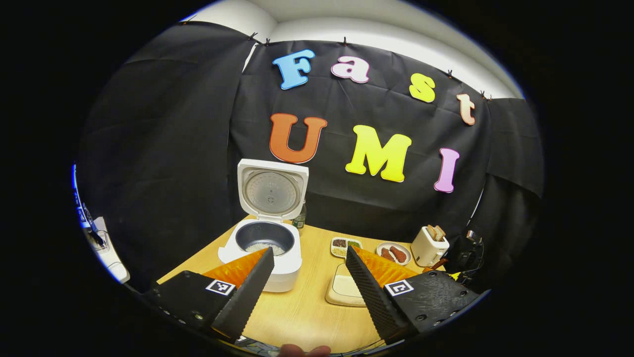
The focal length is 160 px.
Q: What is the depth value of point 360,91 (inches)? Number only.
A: 26.9
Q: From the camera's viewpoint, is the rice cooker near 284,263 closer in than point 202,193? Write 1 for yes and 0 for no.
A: 1
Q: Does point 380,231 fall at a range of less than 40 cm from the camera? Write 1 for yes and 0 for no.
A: 0
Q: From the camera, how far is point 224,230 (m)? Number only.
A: 0.847
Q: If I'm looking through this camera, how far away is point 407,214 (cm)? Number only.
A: 78.2
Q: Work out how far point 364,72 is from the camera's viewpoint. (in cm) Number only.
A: 64.6
